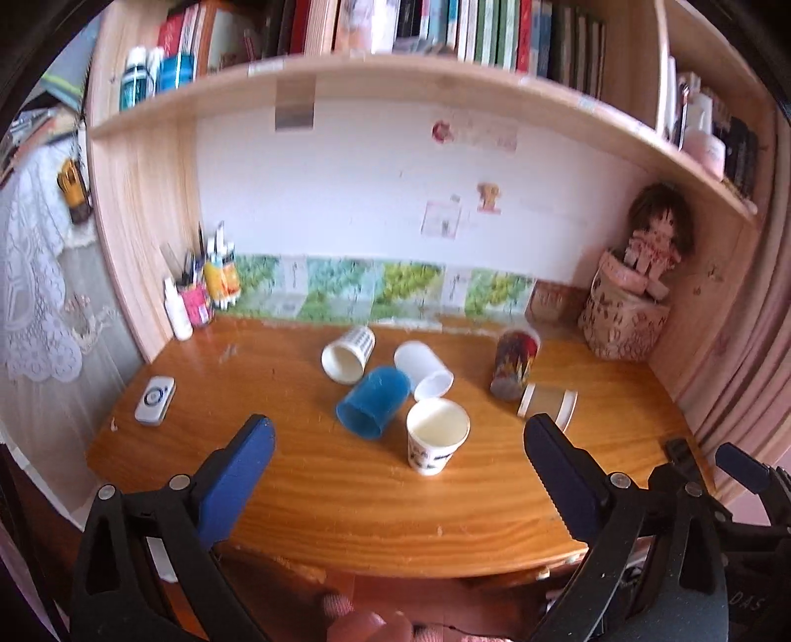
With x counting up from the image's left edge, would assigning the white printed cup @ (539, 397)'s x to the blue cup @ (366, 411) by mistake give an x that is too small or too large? too large
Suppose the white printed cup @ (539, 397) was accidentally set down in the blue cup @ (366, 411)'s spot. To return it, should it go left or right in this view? right
